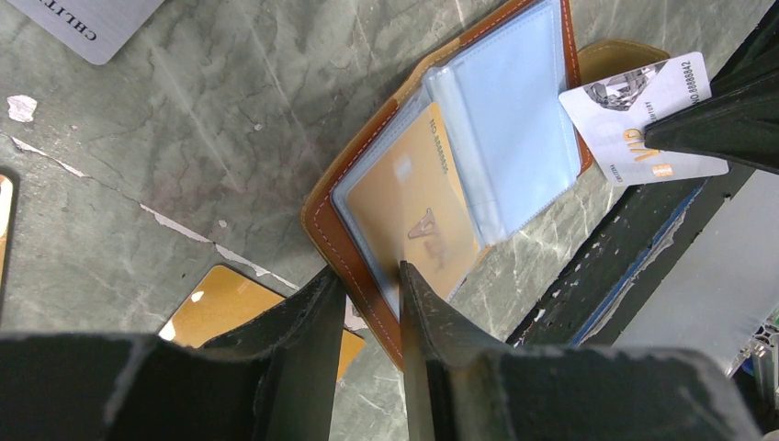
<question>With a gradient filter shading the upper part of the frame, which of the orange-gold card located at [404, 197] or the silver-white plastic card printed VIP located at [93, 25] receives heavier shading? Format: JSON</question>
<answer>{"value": "the silver-white plastic card printed VIP"}</answer>
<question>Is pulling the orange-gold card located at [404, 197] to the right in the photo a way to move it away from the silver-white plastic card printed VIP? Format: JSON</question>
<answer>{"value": "yes"}</answer>
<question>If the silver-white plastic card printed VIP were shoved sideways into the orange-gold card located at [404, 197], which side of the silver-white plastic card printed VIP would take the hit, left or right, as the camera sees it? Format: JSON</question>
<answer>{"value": "right"}</answer>
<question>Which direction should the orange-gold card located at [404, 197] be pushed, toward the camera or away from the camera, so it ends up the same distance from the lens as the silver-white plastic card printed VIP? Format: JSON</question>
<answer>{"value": "toward the camera"}</answer>
